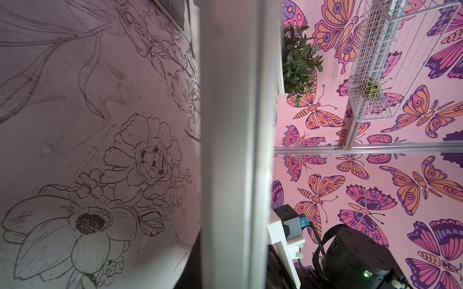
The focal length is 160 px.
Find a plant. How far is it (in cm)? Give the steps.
Location: (299, 62)
Edges: (282, 65), (321, 64)
Span in pixels = sqrt((321 - 282)^2 + (65 - 64)^2) = 39 px
True span ≈ 8.0 cm
Depth = focal length * true span / span in pixels = 160 * 8.0 / 39 = 32.8 cm
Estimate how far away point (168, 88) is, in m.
0.23
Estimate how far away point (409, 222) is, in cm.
60.1
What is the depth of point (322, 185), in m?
0.77
